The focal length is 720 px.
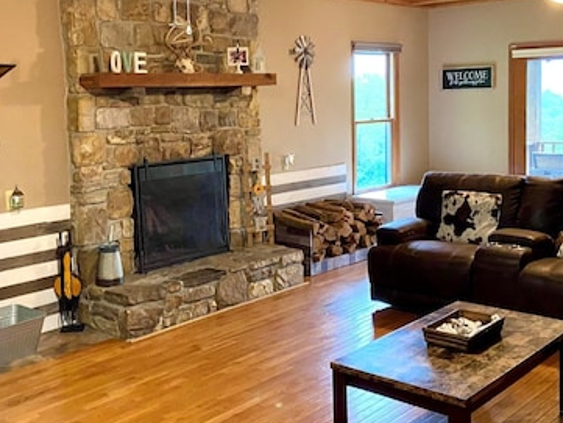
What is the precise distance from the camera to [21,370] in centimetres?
422

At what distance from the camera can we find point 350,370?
3.06m

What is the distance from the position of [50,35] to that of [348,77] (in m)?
3.48

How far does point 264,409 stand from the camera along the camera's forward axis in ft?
12.2

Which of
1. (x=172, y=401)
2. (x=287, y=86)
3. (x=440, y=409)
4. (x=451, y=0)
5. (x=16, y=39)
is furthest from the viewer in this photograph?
(x=451, y=0)

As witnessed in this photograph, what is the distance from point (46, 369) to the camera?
13.9 feet

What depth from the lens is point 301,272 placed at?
6.11 meters

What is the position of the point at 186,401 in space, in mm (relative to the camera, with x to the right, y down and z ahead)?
(-502, 995, 3816)

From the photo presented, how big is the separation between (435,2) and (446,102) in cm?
120

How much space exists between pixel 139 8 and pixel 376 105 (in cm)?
354

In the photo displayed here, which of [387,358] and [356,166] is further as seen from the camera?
[356,166]

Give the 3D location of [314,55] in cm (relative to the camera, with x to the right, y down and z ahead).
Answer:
(31, -150, 690)

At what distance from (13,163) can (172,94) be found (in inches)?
53.9

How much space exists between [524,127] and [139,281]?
5033 mm

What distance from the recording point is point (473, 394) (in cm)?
281

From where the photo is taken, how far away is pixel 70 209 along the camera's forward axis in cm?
490

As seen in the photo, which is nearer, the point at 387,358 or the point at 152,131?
the point at 387,358

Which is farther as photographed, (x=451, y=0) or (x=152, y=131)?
(x=451, y=0)

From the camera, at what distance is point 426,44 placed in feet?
28.2

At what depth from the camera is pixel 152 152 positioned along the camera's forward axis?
5278mm

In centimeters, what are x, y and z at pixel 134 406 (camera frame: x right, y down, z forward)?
(-76, 101, 376)

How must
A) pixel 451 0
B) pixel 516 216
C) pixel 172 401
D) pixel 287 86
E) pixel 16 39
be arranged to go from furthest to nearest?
pixel 451 0
pixel 287 86
pixel 516 216
pixel 16 39
pixel 172 401

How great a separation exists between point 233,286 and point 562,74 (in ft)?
15.0
